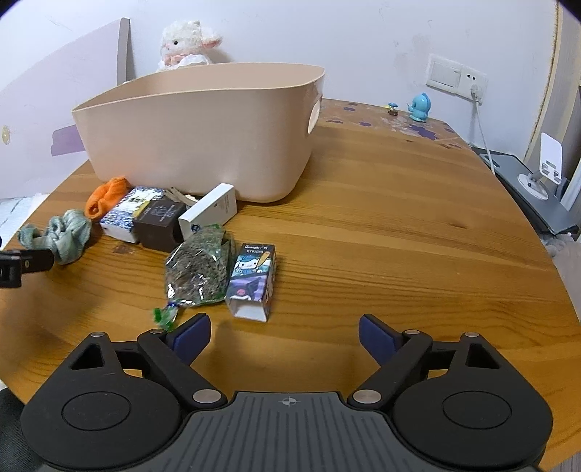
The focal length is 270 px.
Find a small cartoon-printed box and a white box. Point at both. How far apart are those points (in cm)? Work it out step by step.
Small cartoon-printed box: pixel (249, 294), depth ≈ 16.6 cm
White box: pixel (214, 208), depth ≈ 22.4 cm
Gap in the image plane ≈ 7.5 cm
Depth gap = 22.4 − 16.6 = 5.8 cm
Distance = √(gap in the image plane² + depth gap²) = √(7.5² + 5.8²) = 9.5 cm
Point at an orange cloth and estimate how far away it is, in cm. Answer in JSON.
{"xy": [108, 194], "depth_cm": 24.9}
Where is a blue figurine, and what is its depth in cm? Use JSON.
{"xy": [420, 105], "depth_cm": 50.4}
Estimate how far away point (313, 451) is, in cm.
4.1
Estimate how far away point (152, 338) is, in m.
0.084
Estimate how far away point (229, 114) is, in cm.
18.8
